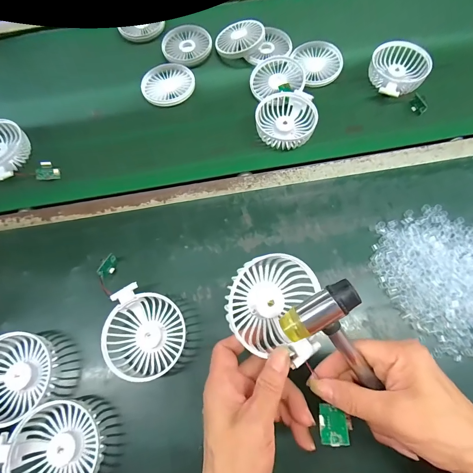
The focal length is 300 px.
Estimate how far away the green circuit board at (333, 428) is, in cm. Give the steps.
Edges: (333, 406), (333, 447)
Actual span ~ 3.2 cm
Span in pixels = 447 - 406 = 41 px
Distance = focal length * actual span / span in pixels = 300 * 3.2 / 41 = 23.4 cm
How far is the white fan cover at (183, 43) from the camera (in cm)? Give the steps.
Edges: (161, 45), (212, 45)
Actual span ~ 9.2 cm
Span in pixels = 212 - 161 = 51 px
Distance = focal length * actual span / span in pixels = 300 * 9.2 / 51 = 54.1 cm
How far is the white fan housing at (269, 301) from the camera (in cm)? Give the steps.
Edges: (291, 255), (292, 368)
Actual span ~ 10.3 cm
Span in pixels = sqrt((292 - 291)**2 + (368 - 255)**2) = 113 px
Distance = focal length * actual span / span in pixels = 300 * 10.3 / 113 = 27.3 cm
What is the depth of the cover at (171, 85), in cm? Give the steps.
Edges: (140, 85), (195, 85)
Actual span ~ 9.2 cm
Span in pixels = 195 - 140 = 55 px
Distance = focal length * actual span / span in pixels = 300 * 9.2 / 55 = 50.2 cm
